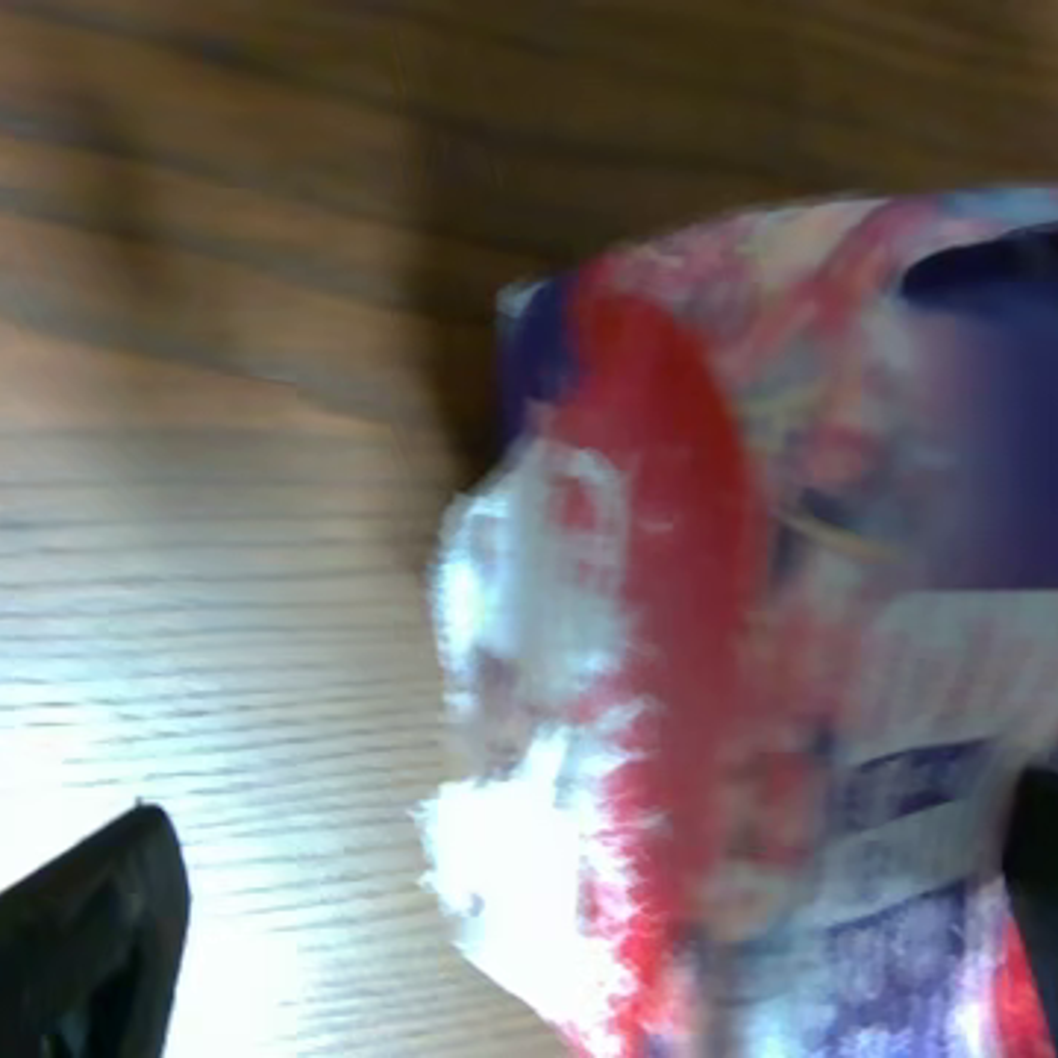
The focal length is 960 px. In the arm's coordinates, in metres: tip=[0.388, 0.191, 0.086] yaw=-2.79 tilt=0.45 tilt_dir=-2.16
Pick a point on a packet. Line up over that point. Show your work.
Packet: pixel (883, 548)
Spot straight below the gripper: (391, 626)
Error right in the picture ~ 0.021 m
Error up in the picture ~ 0.035 m
Picture right, in the arm's axes = (cos(yaw), sin(yaw)) = (cos(-2.79), sin(-2.79)) = (-0.939, -0.344)
Picture up, in the arm's axes = (-sin(yaw), cos(yaw)) = (0.344, -0.939)
Move = error right * picture right + error up * picture up = 0.021 * (-0.939, -0.344) + 0.035 * (0.344, -0.939) = (-0.008, -0.040) m
New position = tip + move = (0.388, 0.191) + (-0.008, -0.040) = (0.380, 0.151) m
Distance to move = sqrt((-0.008)**2 + (-0.040)**2) = 0.041 m
Already lined up (within 0.02 m)? 0.041 >= 0.02, so no
